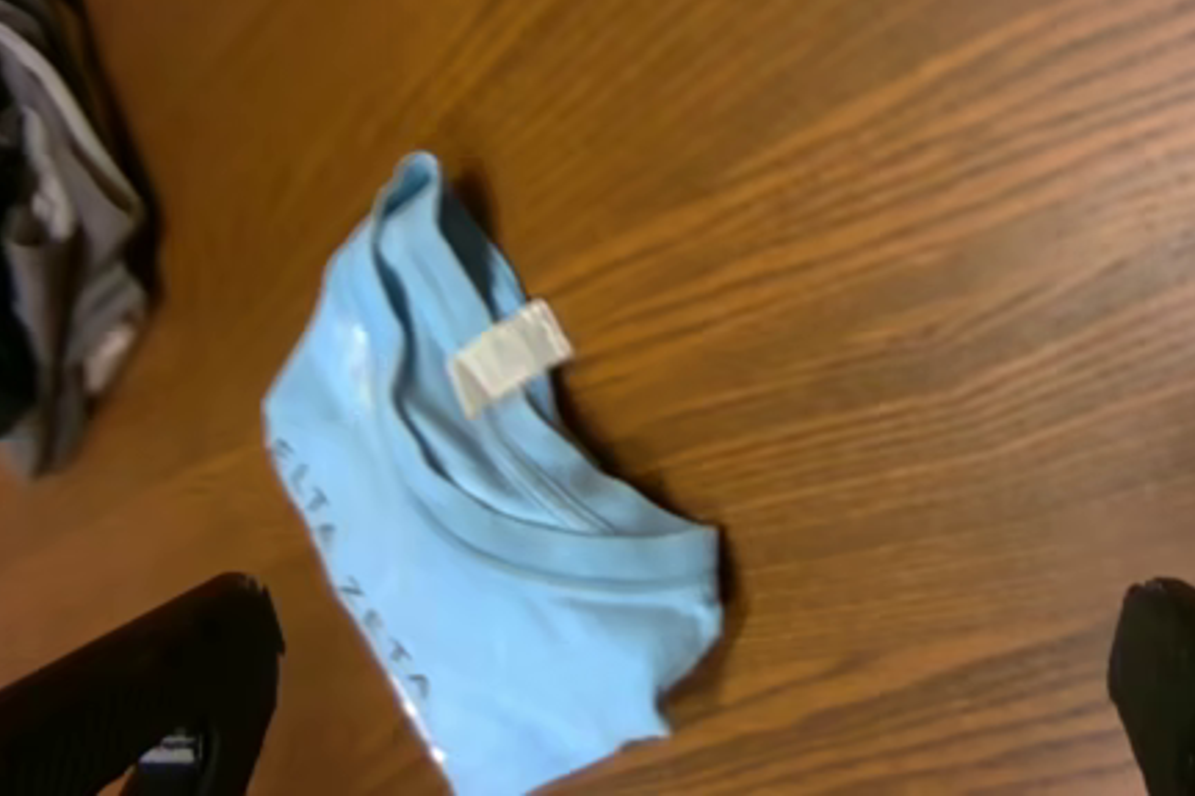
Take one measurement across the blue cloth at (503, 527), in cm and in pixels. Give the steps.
True size ≈ 22.1 cm
Edge pixels: (338, 256), (633, 740)
Size in pixels = √((633 - 338)² + (740 - 256)²) = 567 px
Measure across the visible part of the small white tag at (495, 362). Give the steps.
True size ≈ 4.6 cm
Edge pixels: (457, 386), (557, 325)
Size in pixels = √((557 - 457)² + (386 - 325)²) = 117 px
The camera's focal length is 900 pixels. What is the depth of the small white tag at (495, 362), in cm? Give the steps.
Depth = focal length × true size / size in pixels = 900 × 4.6 / 117 = 35.4 cm
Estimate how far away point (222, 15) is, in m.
0.510
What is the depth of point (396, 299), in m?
0.368
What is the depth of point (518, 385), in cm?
34.8
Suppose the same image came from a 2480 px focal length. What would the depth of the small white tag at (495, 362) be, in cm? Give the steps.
Depth = focal length × true size / size in pixels = 2480 × 4.6 / 117 = 97.5 cm
